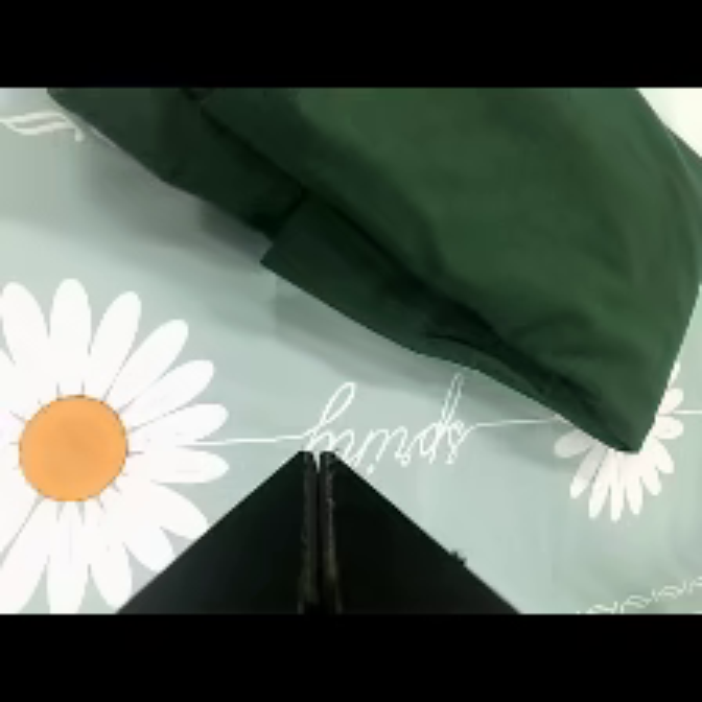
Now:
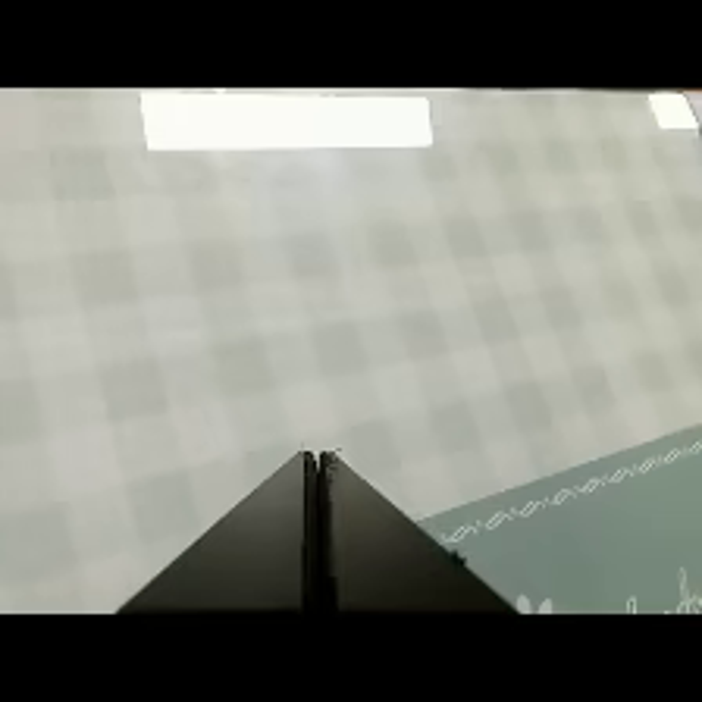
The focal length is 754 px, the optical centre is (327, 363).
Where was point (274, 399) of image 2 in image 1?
out of view
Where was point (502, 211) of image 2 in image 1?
out of view
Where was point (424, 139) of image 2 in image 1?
out of view
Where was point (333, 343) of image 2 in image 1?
out of view
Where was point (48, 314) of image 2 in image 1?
out of view
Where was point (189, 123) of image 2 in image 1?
out of view
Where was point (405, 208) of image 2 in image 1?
out of view
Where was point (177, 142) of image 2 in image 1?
out of view
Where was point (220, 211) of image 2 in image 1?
out of view
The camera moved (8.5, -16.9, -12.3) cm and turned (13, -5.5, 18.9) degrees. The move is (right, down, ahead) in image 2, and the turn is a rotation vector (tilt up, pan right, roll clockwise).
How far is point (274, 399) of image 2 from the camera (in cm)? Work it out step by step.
In image 1: out of view, so can't triangulate
Depth ≈ 52.0 cm
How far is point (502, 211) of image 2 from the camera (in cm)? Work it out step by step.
In image 1: out of view, so can't triangulate
Depth ≈ 66.5 cm
